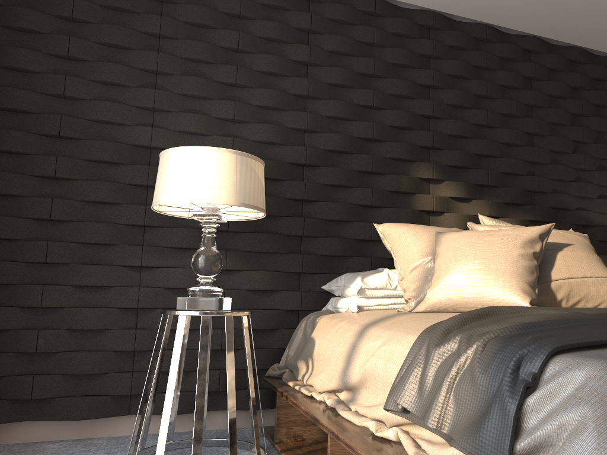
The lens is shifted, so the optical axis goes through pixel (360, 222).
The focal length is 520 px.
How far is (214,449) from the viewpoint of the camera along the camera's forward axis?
227 cm

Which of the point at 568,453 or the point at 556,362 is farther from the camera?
the point at 556,362

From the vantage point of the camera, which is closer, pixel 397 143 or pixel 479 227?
pixel 479 227

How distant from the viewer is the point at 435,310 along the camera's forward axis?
207cm

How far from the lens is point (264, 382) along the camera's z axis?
2.59m

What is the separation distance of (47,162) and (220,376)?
1.30 m

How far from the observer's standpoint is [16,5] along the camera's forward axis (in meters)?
2.48

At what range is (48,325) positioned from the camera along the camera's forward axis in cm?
237

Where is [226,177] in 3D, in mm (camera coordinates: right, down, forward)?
(-521, -175, 2027)

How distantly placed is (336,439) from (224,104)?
73.6 inches

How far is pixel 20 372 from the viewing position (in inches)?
90.7

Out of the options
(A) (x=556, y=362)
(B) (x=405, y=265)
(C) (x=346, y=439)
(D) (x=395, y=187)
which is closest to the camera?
(A) (x=556, y=362)

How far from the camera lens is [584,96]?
12.3 feet

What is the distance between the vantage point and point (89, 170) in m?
2.51

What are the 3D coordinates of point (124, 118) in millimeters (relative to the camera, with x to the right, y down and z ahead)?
(-1165, -515, 2575)

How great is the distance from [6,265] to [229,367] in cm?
118

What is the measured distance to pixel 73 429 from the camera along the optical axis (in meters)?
2.40

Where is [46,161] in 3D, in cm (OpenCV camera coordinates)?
(-146, -28, 242)

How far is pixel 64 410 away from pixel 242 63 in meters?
1.92

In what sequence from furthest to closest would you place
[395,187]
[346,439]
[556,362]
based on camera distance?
[395,187] → [346,439] → [556,362]

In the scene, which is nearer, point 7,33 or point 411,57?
point 7,33

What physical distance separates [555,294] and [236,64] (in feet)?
6.59

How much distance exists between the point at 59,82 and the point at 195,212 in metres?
0.92
